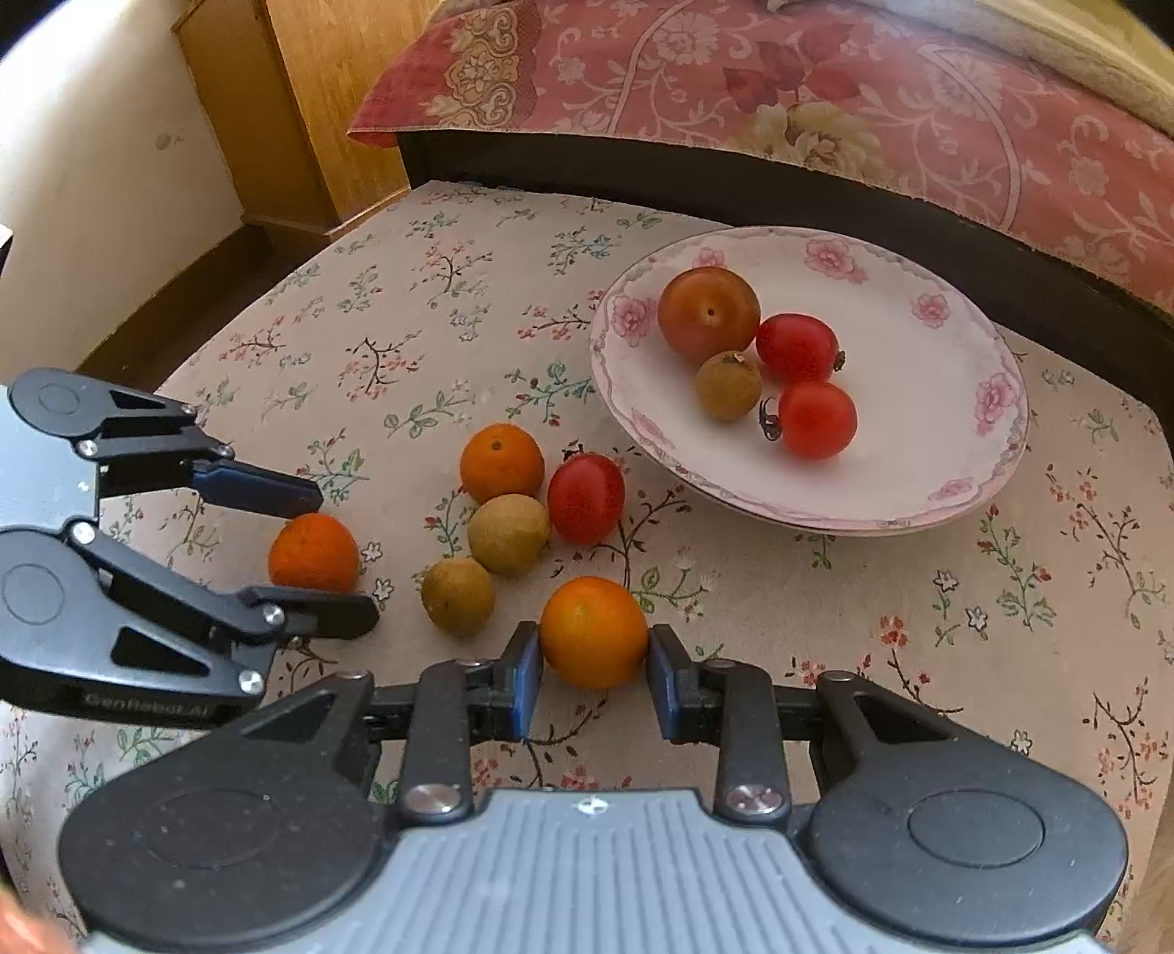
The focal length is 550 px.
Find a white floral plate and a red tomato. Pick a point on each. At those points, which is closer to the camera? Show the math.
White floral plate: at (931, 376), depth ≈ 20.2 cm
Red tomato: at (585, 494), depth ≈ 17.9 cm
Depths: 17.9 < 20.2
Closer to the camera: red tomato
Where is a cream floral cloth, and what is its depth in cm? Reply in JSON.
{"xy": [1025, 617], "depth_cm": 14.8}
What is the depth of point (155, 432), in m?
0.15
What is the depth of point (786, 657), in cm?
16.0
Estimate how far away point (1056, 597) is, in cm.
14.8
